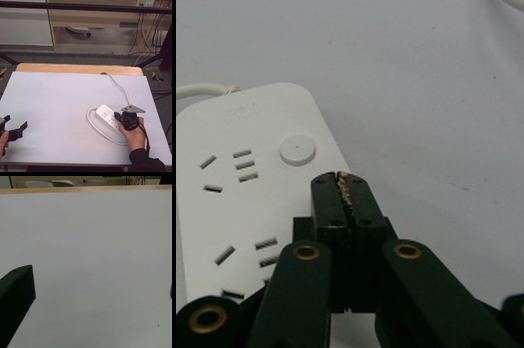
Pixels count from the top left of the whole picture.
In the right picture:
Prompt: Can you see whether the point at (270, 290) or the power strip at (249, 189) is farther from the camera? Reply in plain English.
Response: Of the point at (270, 290) and the power strip at (249, 189), the more remote from the camera is the power strip at (249, 189).

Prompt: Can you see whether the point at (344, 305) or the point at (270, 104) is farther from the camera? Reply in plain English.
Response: Of the point at (344, 305) and the point at (270, 104), the more remote from the camera is the point at (270, 104).

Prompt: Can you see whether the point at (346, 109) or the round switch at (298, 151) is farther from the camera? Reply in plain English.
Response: Of the point at (346, 109) and the round switch at (298, 151), the more remote from the camera is the point at (346, 109).

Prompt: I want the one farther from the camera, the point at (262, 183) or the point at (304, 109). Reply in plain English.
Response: From the camera's viewpoint, the farther of the point at (262, 183) and the point at (304, 109) is the point at (304, 109).

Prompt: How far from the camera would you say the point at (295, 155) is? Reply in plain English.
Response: The depth at the point at (295, 155) is 12.5 centimetres.

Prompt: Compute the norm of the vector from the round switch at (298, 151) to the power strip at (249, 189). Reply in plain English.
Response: distance from the round switch at (298, 151) to the power strip at (249, 189) is roughly 2.5 centimetres

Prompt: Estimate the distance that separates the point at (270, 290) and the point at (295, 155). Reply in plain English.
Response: A straight line from the point at (270, 290) to the point at (295, 155) would be 7.4 centimetres long.

